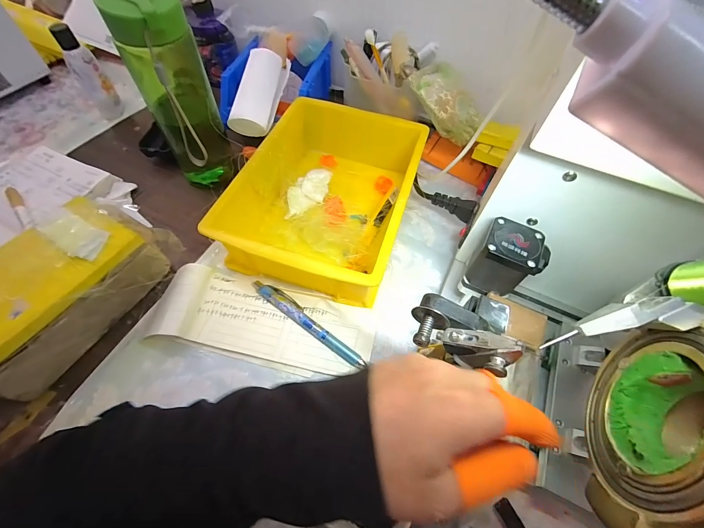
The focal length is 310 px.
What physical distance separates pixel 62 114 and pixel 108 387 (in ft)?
1.545

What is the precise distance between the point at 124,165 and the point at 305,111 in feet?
0.871

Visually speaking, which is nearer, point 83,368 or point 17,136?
point 83,368

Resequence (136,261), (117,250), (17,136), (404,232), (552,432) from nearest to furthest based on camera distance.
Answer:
1. (552,432)
2. (117,250)
3. (136,261)
4. (404,232)
5. (17,136)

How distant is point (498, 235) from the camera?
25.3cm

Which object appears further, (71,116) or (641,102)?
(71,116)

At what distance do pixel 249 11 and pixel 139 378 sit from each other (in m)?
0.623

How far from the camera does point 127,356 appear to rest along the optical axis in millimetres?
291

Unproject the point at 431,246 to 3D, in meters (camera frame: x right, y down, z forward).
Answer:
(0.098, -0.021, 0.379)

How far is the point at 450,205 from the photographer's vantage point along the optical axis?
1.132 feet

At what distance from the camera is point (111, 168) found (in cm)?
42.9

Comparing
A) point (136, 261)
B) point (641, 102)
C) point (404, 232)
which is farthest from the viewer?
point (404, 232)

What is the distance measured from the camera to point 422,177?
1.452 ft

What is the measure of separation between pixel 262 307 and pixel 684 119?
316 mm

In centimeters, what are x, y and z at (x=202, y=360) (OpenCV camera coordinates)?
(-14.1, 9.1, 29.3)

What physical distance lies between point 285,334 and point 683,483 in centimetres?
27.1

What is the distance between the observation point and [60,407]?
10.63 inches

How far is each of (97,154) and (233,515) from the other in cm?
49.6

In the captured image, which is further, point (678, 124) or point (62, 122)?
point (62, 122)

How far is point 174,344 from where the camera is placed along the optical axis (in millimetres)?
299

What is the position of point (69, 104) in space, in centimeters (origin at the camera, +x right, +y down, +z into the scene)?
(-45.6, -25.8, 50.2)

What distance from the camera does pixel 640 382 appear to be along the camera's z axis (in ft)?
0.554

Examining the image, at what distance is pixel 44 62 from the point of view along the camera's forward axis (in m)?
0.513
